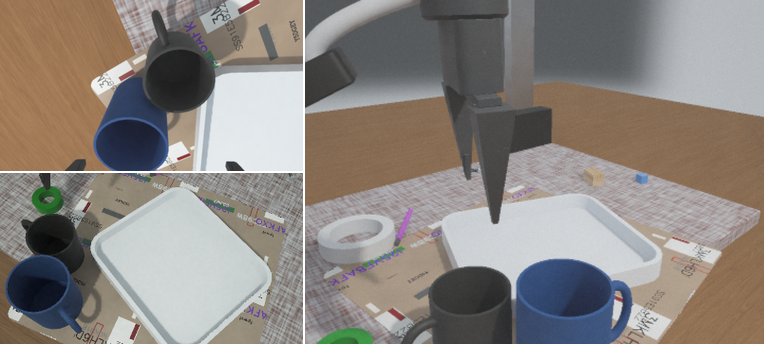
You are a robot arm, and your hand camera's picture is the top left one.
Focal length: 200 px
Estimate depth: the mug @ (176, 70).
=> I'd say 11.7 in.
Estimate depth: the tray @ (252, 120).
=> I'd say 13.0 in.
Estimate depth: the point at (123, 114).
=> I'd say 8.5 in.
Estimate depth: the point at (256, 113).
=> I'd say 12.8 in.
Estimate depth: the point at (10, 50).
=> I'd say 40.5 in.
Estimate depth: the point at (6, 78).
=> I'd say 43.3 in.
